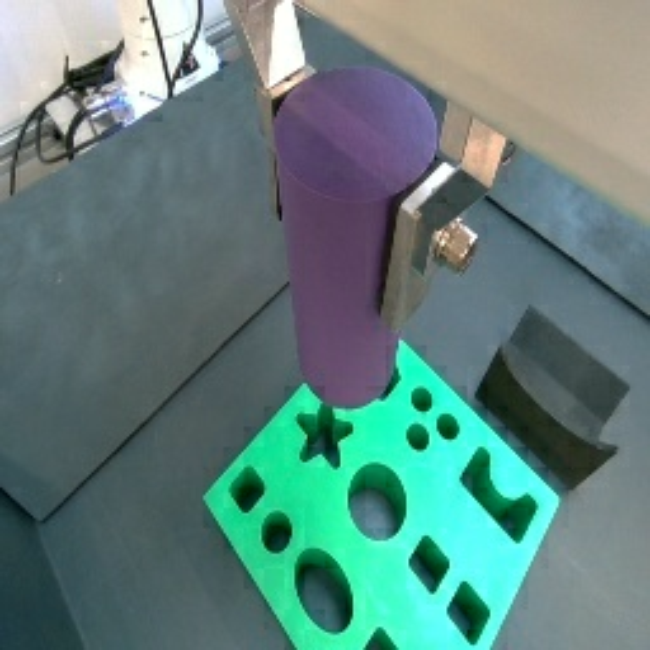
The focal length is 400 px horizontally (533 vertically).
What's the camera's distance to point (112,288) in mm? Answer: 406 mm
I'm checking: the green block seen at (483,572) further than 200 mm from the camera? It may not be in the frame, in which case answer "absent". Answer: yes
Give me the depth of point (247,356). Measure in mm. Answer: 479 mm
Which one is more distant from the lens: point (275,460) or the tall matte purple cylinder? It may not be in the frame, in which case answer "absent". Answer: point (275,460)
